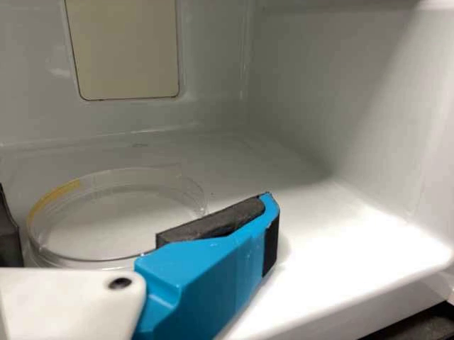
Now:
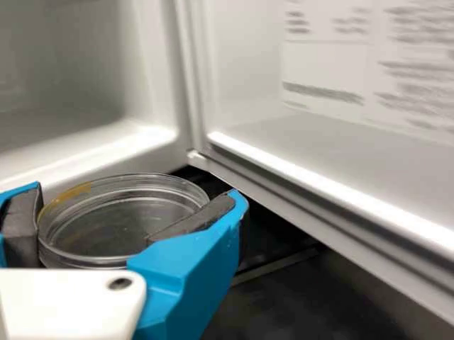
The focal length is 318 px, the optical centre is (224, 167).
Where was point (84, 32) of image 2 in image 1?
[309, 49]
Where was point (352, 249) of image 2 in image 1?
out of view
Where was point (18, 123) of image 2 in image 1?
[196, 150]
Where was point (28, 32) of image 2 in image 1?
[226, 36]
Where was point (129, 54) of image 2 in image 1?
[395, 99]
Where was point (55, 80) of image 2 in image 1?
[240, 97]
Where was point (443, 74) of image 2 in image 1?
out of view
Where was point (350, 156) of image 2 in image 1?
out of view
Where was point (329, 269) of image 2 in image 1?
out of view
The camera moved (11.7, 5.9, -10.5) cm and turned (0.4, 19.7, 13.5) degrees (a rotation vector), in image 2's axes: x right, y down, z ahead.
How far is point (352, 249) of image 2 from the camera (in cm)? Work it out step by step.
In image 1: out of view, so can't triangulate
Depth ≈ 19.0 cm
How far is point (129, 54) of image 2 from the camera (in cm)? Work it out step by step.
In image 1: (395, 99)
Lens distortion: small
With the camera's turn undone = (395, 99) rotated by (-0.4, -19.7, -13.5) degrees = (255, 86)
Shift in x = 255 - 129 = 126 px
Pixels from centre = 255 - 224 = 31 px
Depth = (focal length * move right - pixels from centre * move ahead) / shift = (318 * 11.7 - 31 * (-10.5)) / 126 = (3720.6 - (-325.5)) / 126 = 4046.1 / 126 = 32.1 cm
